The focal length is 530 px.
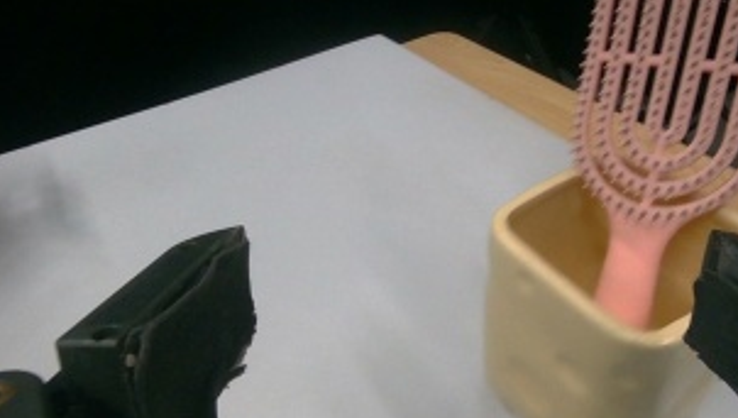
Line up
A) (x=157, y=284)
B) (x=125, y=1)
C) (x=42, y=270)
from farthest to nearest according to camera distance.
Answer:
(x=125, y=1)
(x=42, y=270)
(x=157, y=284)

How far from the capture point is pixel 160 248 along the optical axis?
0.38m

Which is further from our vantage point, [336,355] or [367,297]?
[367,297]

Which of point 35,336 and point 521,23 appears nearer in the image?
point 35,336

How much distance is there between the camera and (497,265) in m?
0.20

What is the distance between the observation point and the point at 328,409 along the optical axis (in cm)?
27.0

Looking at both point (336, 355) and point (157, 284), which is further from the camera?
point (336, 355)

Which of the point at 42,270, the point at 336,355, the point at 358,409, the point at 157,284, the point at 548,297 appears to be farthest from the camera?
the point at 42,270

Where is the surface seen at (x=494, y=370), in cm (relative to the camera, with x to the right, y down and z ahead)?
(6.0, 7.6, 24.4)

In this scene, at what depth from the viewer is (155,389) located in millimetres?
66

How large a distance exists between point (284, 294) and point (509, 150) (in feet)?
0.70

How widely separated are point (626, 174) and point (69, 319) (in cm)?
32.5

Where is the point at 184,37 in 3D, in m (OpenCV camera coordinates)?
(-0.239, -0.224, 0.726)

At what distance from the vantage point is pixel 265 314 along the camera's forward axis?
1.061ft

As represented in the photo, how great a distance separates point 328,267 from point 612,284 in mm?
190

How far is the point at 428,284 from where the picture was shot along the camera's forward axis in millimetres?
326

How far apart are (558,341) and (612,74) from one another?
10.6 cm

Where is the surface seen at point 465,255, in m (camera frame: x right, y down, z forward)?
(0.063, 0.030, 0.342)

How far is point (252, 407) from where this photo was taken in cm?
27.6

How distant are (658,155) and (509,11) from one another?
4.852ft

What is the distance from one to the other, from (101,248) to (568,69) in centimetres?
152.6

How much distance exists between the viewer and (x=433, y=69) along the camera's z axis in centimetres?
54.8

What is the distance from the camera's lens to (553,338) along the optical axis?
18.4 cm
